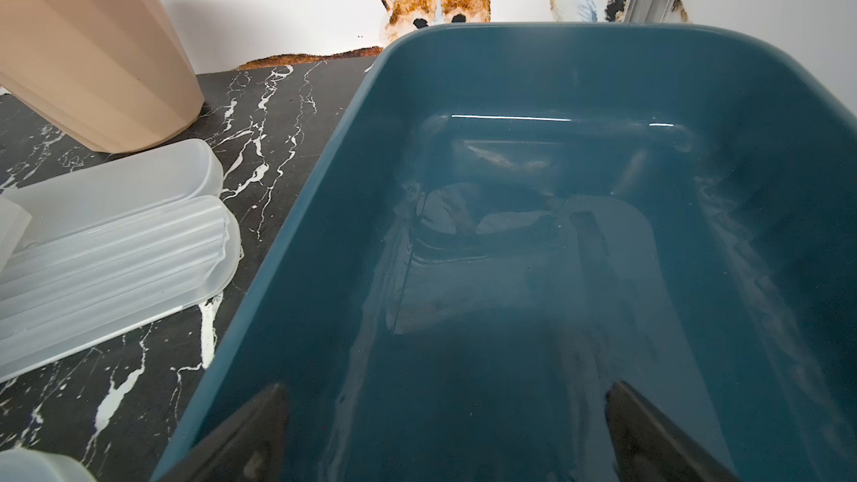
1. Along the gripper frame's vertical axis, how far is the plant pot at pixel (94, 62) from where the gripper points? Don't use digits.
Eight centimetres up
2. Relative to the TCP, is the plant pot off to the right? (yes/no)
No
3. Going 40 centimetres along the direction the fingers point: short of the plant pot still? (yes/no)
No
